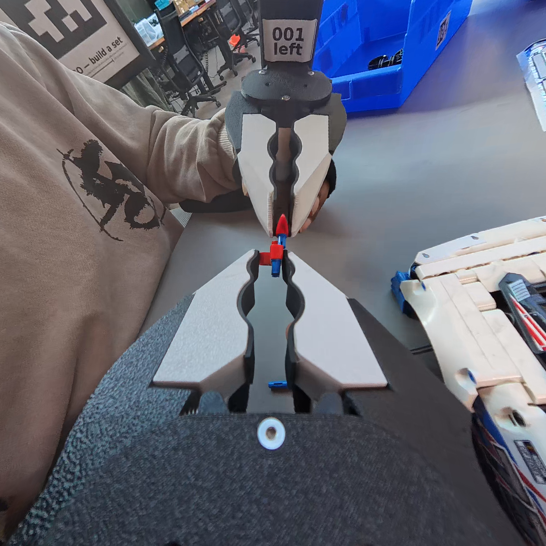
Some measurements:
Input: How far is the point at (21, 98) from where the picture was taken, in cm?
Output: 23.5 cm.
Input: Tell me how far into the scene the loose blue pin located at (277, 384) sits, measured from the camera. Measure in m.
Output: Maybe 0.170 m.
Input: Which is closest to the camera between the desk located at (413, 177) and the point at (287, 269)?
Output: The point at (287, 269) is in front.
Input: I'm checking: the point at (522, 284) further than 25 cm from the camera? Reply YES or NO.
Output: NO
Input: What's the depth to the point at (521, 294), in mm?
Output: It's about 106 mm away.
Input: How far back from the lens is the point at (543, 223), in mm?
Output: About 123 mm from the camera.
